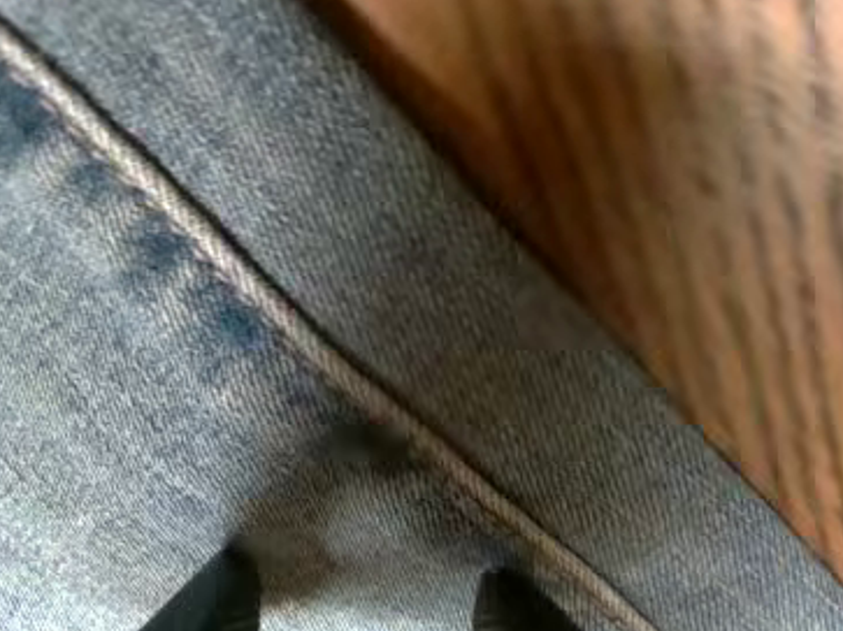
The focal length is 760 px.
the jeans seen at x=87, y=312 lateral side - left
